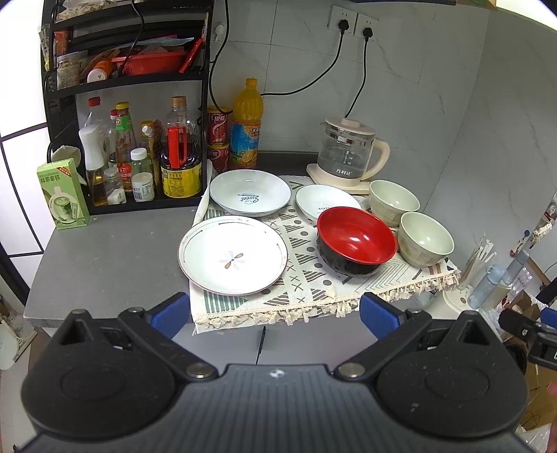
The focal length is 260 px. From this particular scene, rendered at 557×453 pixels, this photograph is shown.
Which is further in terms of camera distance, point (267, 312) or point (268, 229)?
point (268, 229)

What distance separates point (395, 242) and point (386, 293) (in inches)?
4.30

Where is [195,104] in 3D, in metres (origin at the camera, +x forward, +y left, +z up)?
(0.597, 0.209, 0.336)

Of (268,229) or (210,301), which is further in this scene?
(268,229)

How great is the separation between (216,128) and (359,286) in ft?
1.674

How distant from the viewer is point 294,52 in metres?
0.584

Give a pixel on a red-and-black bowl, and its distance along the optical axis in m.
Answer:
(357,239), 0.530 m

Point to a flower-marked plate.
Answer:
[232,255]

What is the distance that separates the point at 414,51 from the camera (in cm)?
63.2

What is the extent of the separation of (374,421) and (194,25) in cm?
68.4

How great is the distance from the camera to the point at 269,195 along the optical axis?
2.123 ft

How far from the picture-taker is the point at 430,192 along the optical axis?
1.148 m

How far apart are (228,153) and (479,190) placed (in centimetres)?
105.3

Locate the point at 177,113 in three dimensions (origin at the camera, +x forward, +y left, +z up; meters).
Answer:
(0.471, 0.203, 0.248)

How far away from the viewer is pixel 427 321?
82 millimetres

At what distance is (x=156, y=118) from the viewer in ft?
1.930

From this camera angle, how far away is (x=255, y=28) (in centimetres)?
51.2

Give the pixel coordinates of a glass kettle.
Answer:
(348, 150)

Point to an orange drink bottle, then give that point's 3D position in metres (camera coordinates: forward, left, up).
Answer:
[246,125], at (0.615, 0.073, 0.270)

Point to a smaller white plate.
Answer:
[322, 200]

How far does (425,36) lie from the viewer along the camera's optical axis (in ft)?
1.953

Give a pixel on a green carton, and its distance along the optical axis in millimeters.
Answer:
(64,193), 414 millimeters

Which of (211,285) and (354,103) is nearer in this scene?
(211,285)
